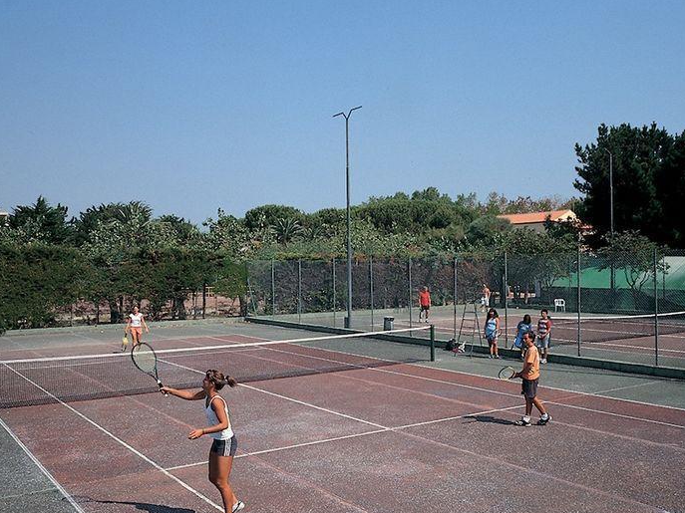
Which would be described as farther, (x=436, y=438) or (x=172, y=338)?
(x=172, y=338)

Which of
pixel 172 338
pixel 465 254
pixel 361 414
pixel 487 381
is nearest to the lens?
pixel 361 414

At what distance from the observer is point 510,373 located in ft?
60.8

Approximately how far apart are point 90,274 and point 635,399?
2659cm

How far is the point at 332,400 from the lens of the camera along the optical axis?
15.5 m

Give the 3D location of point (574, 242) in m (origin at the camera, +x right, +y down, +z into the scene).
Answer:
(16.30, -0.97, 52.12)

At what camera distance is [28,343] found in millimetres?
28737

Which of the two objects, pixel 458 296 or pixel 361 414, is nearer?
pixel 361 414

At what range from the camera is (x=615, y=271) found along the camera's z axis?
125ft

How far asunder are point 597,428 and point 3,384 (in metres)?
13.6

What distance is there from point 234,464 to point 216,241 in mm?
42656

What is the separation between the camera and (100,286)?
116 ft

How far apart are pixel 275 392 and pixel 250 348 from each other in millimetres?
9284

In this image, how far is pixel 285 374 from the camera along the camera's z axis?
19.1 meters

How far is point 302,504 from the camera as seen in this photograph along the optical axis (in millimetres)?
8910

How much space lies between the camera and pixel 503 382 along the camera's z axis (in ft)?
58.2

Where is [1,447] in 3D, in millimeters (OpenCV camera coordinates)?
(-5335, 3001, 11892)

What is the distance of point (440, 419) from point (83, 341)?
19.9 m

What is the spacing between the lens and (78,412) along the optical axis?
14565 millimetres

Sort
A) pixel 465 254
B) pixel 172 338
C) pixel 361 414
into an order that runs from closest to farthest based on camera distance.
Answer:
pixel 361 414
pixel 172 338
pixel 465 254

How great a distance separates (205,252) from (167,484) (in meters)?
29.9

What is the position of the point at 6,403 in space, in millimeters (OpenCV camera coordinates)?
(-6838, 3010, 15472)

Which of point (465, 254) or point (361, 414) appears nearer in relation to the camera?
point (361, 414)
